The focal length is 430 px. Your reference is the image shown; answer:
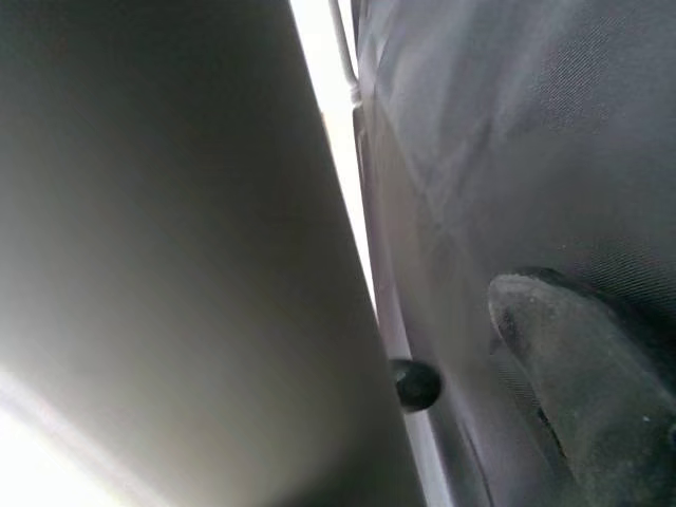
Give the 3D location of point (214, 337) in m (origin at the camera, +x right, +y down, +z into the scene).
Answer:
(-0.020, 0.014, 0.069)

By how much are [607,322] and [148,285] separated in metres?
0.073

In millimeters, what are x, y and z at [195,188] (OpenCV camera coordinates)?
(-22, -9, 65)

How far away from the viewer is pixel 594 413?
6.8 cm

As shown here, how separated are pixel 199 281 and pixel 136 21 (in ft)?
0.144

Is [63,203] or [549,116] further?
[549,116]

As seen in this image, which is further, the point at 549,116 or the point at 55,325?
the point at 549,116

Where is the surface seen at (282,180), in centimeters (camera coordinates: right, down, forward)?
(-0.9, -1.1, 6.9)

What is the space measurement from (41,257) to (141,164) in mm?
20

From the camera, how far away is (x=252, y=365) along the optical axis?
69mm

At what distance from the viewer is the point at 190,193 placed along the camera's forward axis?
0.215 ft

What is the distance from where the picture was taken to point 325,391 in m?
0.070

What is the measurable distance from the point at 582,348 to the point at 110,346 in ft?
0.253

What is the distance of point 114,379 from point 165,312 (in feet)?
0.041

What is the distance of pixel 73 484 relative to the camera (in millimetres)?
92

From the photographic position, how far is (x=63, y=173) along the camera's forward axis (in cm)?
6.1

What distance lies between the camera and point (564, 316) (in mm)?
77

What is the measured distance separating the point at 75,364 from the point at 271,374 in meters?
0.030

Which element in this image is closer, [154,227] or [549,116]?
[154,227]

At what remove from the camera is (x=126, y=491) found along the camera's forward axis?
6.3 cm

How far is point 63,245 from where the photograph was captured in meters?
0.064
